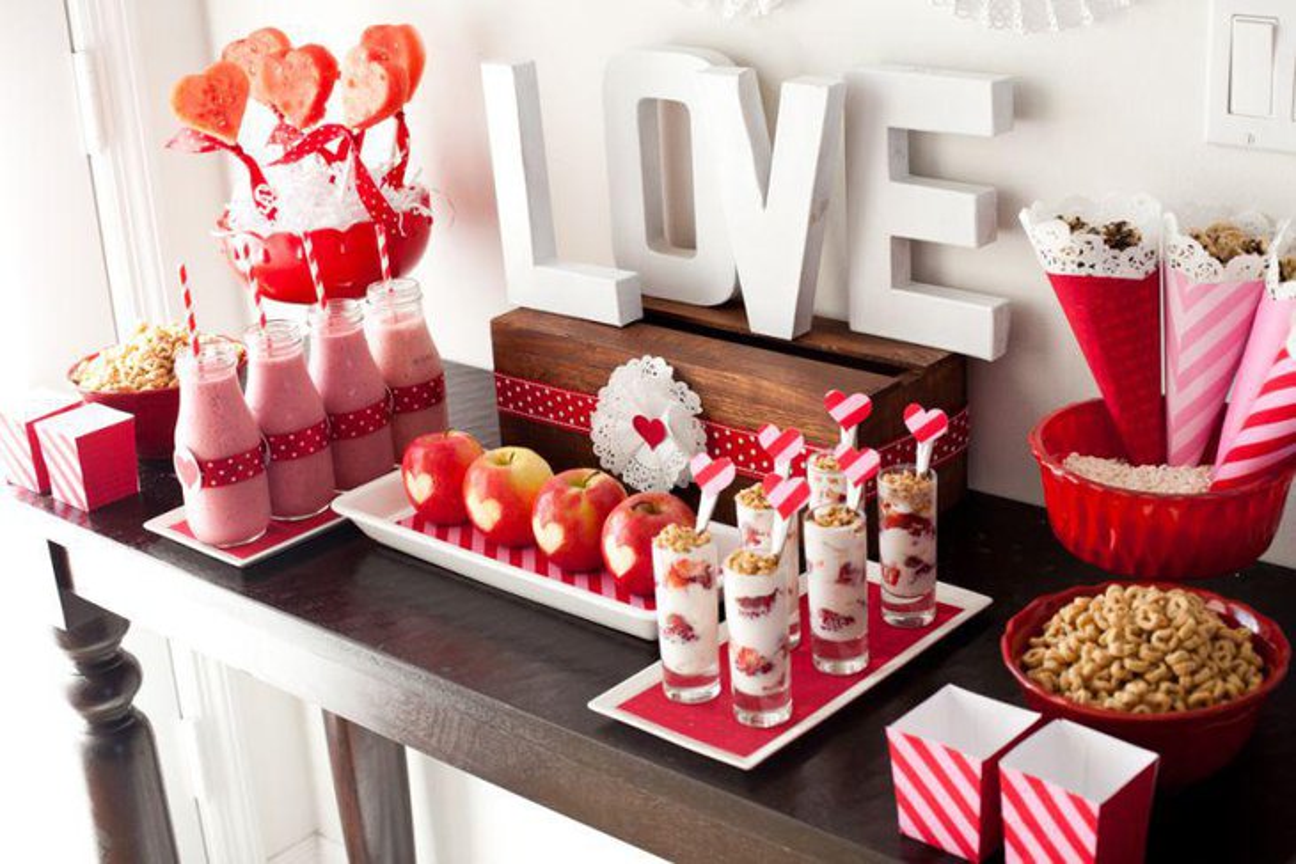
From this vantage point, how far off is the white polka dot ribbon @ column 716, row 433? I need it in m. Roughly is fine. 2.00 m from the camera.
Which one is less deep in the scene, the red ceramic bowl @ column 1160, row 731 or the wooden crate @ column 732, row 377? The red ceramic bowl sits closer.
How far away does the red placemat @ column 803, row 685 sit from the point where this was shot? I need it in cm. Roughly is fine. Roughly 177 cm from the viewpoint.
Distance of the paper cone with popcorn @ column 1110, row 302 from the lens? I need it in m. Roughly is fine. I'd say 1.80 m.
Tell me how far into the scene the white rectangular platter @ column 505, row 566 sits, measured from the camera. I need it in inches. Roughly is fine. Its depth is about 76 in.
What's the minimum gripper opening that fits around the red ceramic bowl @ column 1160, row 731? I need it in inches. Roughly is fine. 6 in
